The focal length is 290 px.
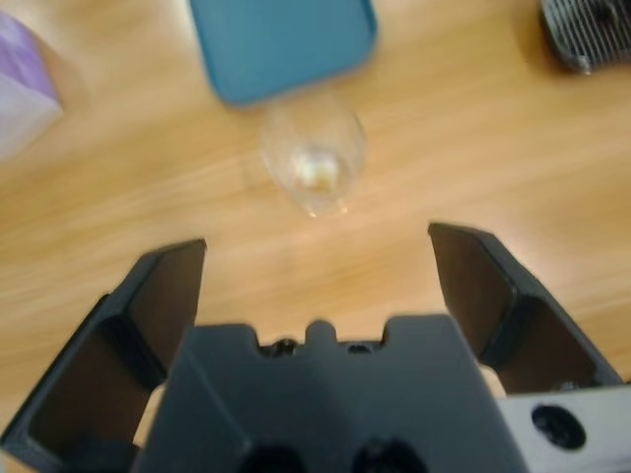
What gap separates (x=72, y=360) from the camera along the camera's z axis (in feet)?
0.204

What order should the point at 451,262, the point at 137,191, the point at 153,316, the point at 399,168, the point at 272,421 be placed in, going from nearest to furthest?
the point at 272,421 → the point at 153,316 → the point at 451,262 → the point at 399,168 → the point at 137,191

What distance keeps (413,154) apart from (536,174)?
110 millimetres

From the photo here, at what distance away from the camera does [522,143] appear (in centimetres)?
26.2

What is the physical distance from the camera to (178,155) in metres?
0.298

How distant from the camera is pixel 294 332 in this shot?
28.3cm

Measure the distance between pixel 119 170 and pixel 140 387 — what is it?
11.94 inches

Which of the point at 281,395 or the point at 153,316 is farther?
the point at 153,316

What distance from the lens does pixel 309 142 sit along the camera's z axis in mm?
284

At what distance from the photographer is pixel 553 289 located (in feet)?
0.845

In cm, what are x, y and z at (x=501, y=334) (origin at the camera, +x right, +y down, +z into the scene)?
(5.0, 2.2, 8.2)

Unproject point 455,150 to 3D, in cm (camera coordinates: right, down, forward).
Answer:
(12.2, -9.7, 26.9)

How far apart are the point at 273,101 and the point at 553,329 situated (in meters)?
0.294

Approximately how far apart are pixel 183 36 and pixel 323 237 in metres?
0.254

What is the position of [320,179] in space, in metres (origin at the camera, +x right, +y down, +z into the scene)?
(-0.001, -0.073, 0.282)

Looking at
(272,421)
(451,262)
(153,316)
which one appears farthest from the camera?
(451,262)

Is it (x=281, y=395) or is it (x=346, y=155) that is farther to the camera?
(x=346, y=155)

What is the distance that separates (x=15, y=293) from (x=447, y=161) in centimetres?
48.4

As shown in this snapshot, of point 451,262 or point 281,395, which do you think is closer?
point 281,395

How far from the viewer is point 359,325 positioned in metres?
0.276

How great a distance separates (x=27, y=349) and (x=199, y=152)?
0.296 meters

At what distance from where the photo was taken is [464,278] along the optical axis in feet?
0.324

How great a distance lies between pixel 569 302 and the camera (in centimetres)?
25.6
